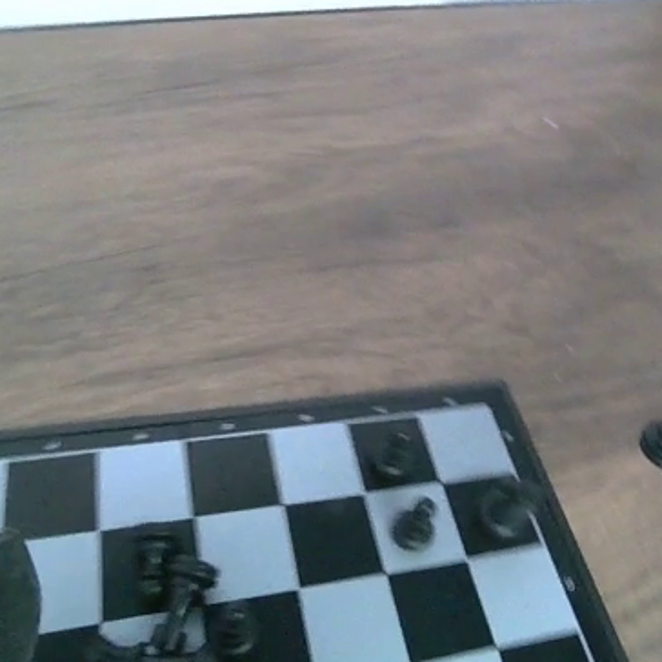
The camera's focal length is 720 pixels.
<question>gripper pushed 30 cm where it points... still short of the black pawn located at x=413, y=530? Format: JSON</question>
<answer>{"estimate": false}</answer>
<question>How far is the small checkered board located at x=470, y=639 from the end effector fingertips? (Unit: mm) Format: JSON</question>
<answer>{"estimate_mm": 171}</answer>
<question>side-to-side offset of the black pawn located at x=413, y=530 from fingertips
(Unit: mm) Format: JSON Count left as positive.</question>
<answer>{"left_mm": -20}</answer>
